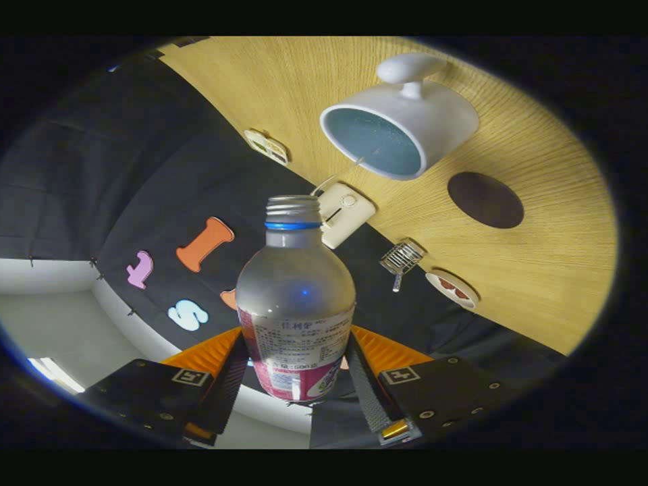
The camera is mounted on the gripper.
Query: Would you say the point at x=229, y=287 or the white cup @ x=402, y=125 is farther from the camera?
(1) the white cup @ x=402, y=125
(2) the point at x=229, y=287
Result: (2) the point at x=229, y=287
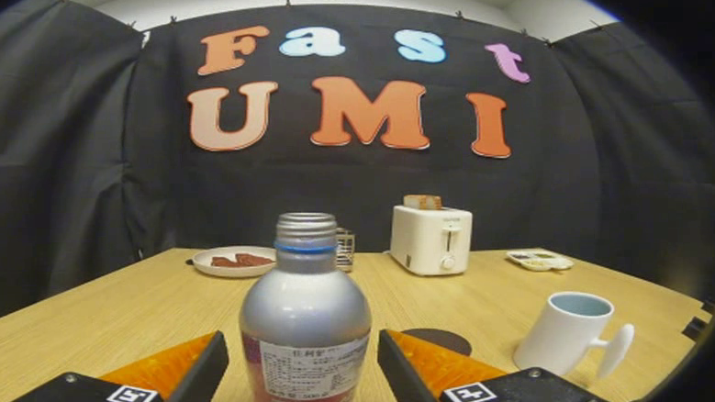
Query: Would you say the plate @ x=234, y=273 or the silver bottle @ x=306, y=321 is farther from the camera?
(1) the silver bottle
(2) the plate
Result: (2) the plate
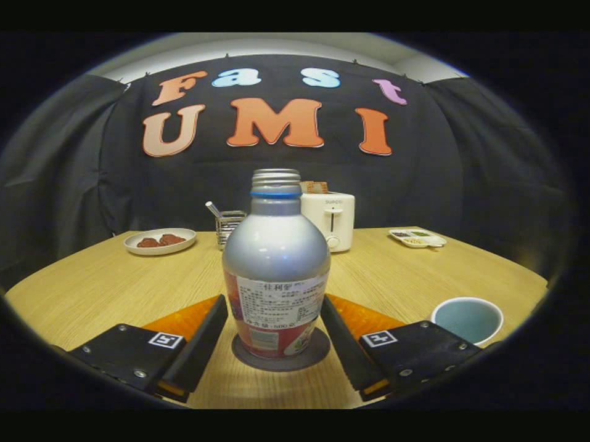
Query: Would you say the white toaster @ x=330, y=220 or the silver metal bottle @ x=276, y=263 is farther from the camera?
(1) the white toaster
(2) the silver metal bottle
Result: (1) the white toaster
